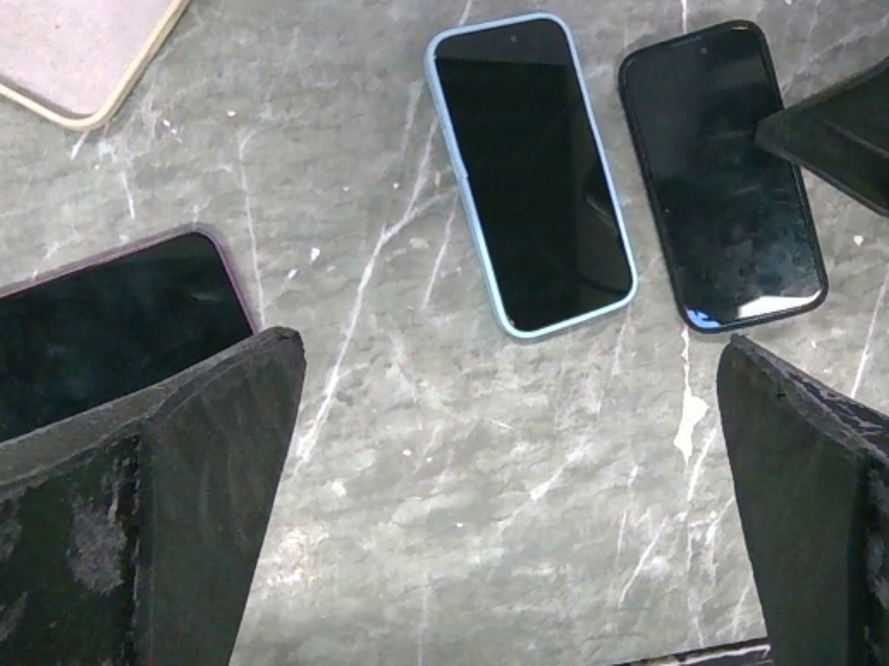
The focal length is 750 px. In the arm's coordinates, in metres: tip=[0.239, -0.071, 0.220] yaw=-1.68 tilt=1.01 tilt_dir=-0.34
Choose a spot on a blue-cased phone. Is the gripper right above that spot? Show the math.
Blue-cased phone: pixel (506, 81)
Spot straight below the gripper: (371, 326)
Offset right in the picture ≈ 0.058 m
Offset up in the picture ≈ 0.118 m
Picture right, in the arm's axes = (cos(yaw), sin(yaw)) = (cos(-1.68), sin(-1.68)) = (-0.109, -0.994)
Picture up, in the arm's axes = (-sin(yaw), cos(yaw)) = (0.994, -0.109)
Move = offset right × picture right + offset up × picture up = 0.058 × (-0.109, -0.994) + 0.118 × (0.994, -0.109) = (0.111, -0.071) m
New position = tip + move = (0.239, -0.071) + (0.111, -0.071) = (0.350, -0.142) m
Length of the move = √(0.111² + (-0.071)²) = 0.132 m
Lined up (within 0.02 m)? 0.132 ≥ 0.02, so no
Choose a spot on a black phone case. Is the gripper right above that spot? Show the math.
Black phone case: pixel (735, 24)
Spot straight below the gripper: (371, 326)
Offset right in the picture ≈ 0.190 m
Offset up in the picture ≈ 0.166 m
Picture right, in the arm's axes = (cos(yaw), sin(yaw)) = (cos(-1.68), sin(-1.68)) = (-0.109, -0.994)
Picture up, in the arm's axes = (-sin(yaw), cos(yaw)) = (0.994, -0.109)
Move = offset right × picture right + offset up × picture up = 0.190 × (-0.109, -0.994) + 0.166 × (0.994, -0.109) = (0.144, -0.207) m
New position = tip + move = (0.239, -0.071) + (0.144, -0.207) = (0.383, -0.278) m
Length of the move = √(0.144² + (-0.207)²) = 0.252 m
Lined up (within 0.02 m)? 0.252 ≥ 0.02, so no
